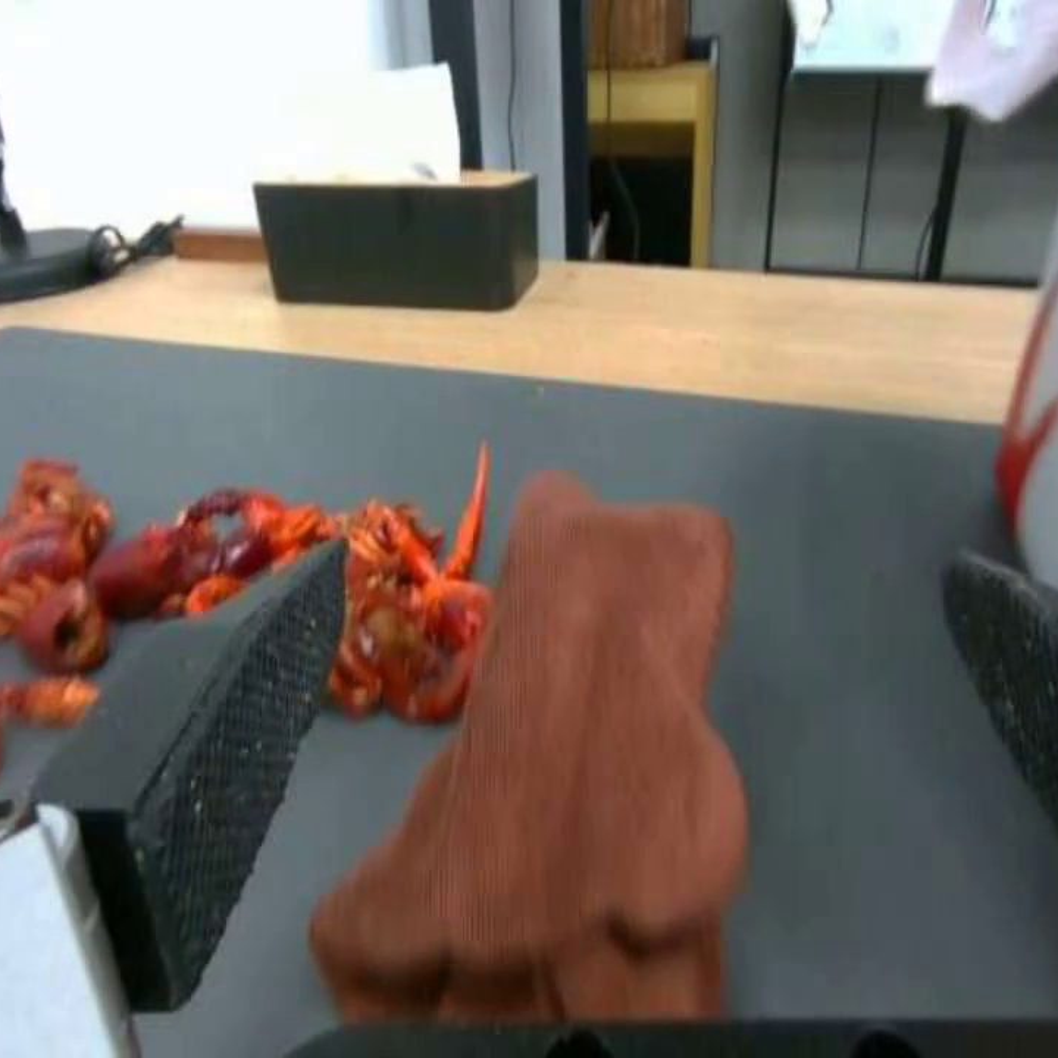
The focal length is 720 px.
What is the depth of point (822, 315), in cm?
59.3
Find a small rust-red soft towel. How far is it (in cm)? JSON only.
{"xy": [557, 876], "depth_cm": 14.7}
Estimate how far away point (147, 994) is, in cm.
7.6
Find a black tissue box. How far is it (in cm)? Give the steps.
Pixel: (346, 244)
Endpoints: (263, 240), (535, 240)
Apparent span = 535 - 263 = 272 px
True span ≈ 23.9 cm
Depth = focal length × true span / apparent span = 720 × 23.9 / 272 = 63.3 cm
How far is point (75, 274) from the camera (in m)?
0.699
